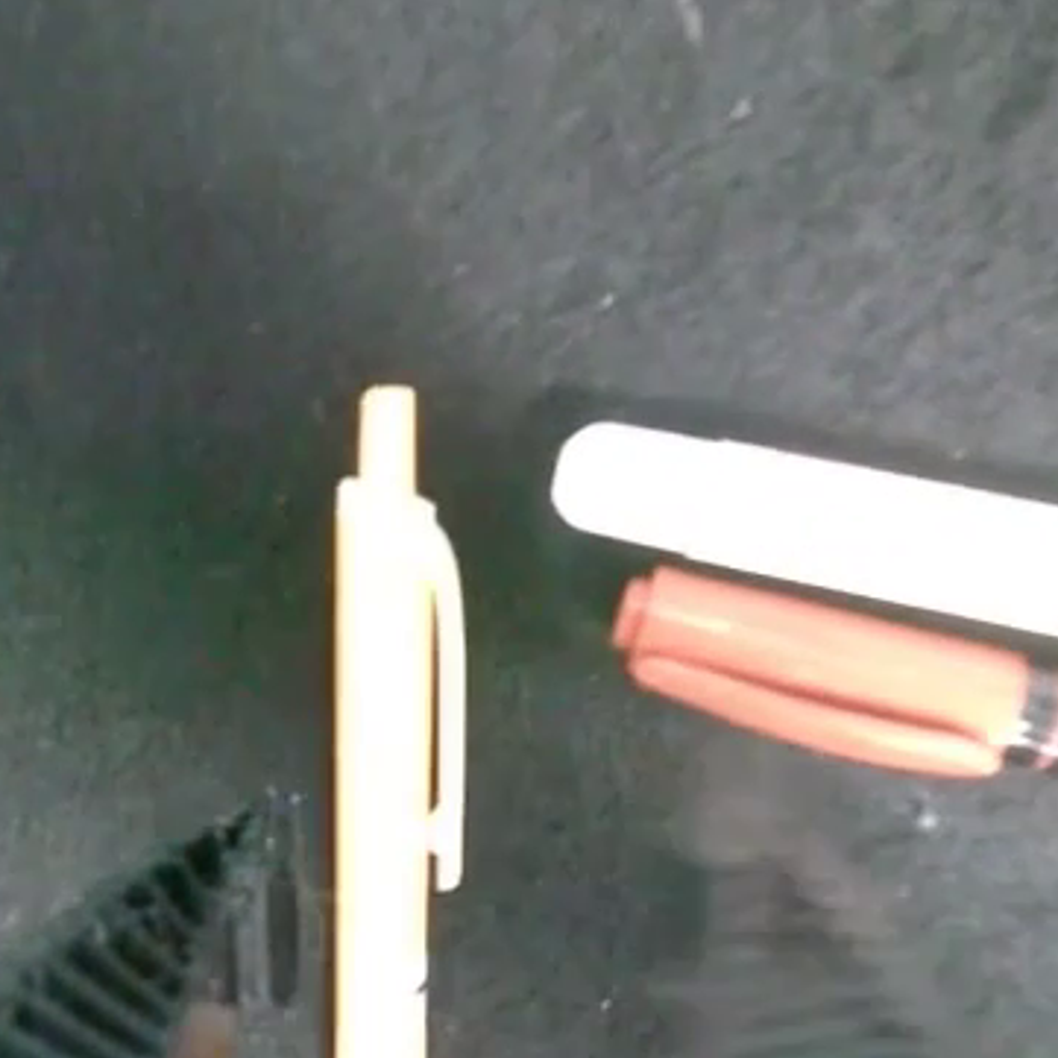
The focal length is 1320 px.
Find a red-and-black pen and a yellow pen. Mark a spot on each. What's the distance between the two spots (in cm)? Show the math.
Red-and-black pen: pixel (819, 678), depth ≈ 14.5 cm
Yellow pen: pixel (397, 570), depth ≈ 14.9 cm
Gap in the image plane ≈ 4.8 cm
Depth gap = 14.9 − 14.5 = 0.4 cm
Total distance = √(gap in the image plane² + depth gap²) = √(4.8² + 0.4²) = 4.8 cm
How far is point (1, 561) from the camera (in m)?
0.172
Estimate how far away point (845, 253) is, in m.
0.142
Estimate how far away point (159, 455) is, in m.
0.163
